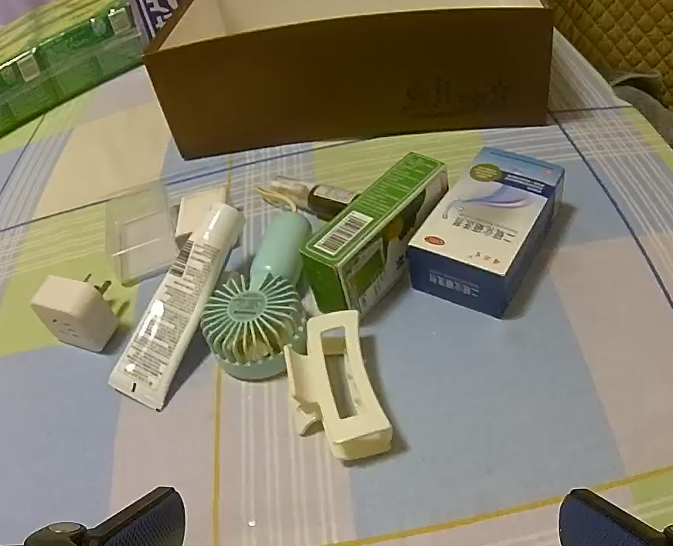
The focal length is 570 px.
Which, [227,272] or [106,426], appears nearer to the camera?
[106,426]

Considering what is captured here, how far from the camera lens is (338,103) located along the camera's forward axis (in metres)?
0.49

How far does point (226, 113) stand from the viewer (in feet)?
1.63

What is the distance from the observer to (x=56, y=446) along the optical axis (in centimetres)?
34.0

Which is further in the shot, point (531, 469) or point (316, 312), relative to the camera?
point (316, 312)

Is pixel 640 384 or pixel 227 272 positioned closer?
pixel 640 384

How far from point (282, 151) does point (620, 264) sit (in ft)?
1.00

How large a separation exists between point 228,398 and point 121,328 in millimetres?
115

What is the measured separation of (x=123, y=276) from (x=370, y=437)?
256mm

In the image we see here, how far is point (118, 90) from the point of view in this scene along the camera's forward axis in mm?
686

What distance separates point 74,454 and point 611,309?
35.7 cm

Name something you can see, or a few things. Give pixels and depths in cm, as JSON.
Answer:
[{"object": "mint hand fan", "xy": [250, 315], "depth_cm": 34.0}, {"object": "hair clip", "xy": [343, 392], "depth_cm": 31.4}]

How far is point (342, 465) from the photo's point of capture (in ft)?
0.98

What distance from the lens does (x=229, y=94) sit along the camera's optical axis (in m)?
0.48

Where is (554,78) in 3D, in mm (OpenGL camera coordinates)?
(218, 206, -543)

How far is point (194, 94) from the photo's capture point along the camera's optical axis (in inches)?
18.98

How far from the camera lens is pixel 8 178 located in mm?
601

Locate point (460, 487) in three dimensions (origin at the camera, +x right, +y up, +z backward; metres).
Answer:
(0.063, -0.110, -0.278)
